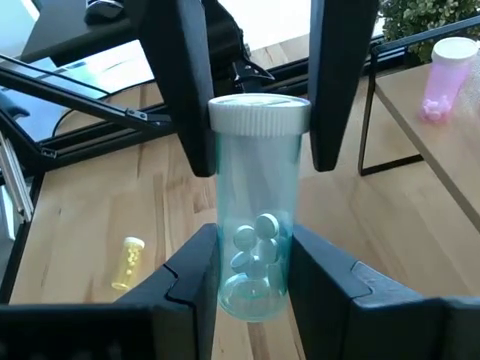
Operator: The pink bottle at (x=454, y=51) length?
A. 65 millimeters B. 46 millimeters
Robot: A.
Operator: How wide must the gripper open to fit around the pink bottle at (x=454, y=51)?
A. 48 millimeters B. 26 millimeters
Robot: B.
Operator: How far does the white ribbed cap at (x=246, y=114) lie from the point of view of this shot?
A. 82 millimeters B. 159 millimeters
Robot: A.
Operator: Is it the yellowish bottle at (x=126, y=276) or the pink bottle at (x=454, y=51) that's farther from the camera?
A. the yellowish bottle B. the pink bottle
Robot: A.
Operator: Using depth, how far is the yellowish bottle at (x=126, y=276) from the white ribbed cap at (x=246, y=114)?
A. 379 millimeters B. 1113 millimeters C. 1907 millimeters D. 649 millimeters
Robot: A.
